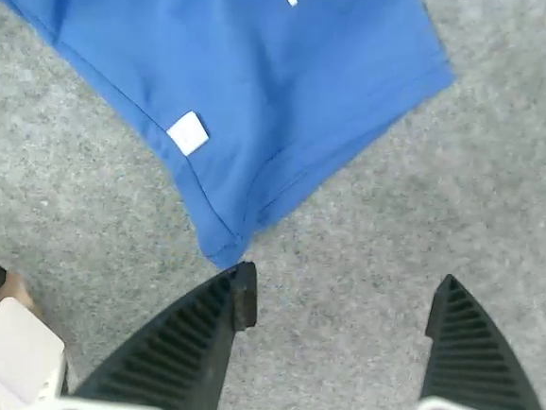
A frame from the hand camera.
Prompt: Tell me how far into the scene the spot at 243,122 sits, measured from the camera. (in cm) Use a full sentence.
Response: The spot at 243,122 is at a depth of 22.4 centimeters.

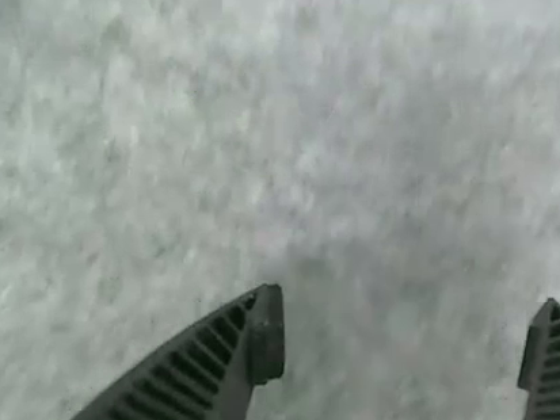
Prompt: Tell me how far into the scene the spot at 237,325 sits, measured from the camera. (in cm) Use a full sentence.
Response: The spot at 237,325 is at a depth of 11.9 centimeters.

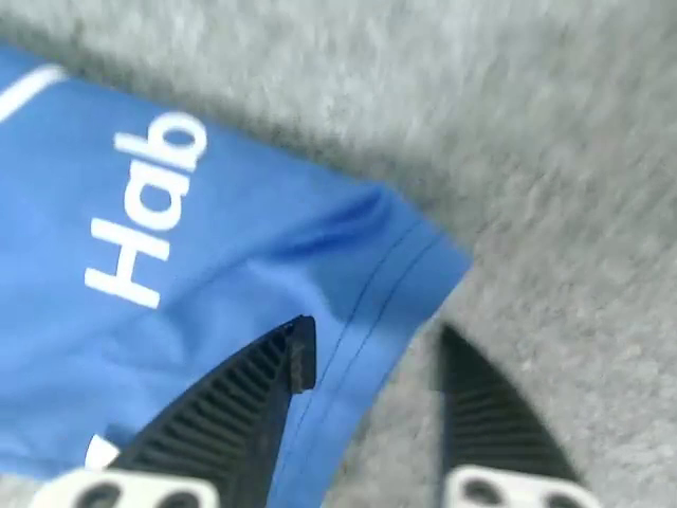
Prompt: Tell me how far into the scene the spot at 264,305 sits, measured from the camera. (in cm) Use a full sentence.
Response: The spot at 264,305 is at a depth of 13.2 centimeters.

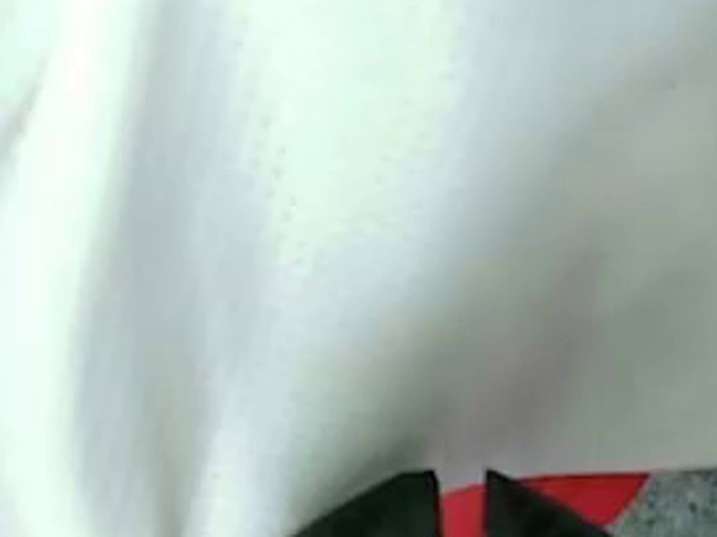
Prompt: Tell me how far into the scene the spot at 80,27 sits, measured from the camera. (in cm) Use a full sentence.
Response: The spot at 80,27 is at a depth of 8.7 centimeters.

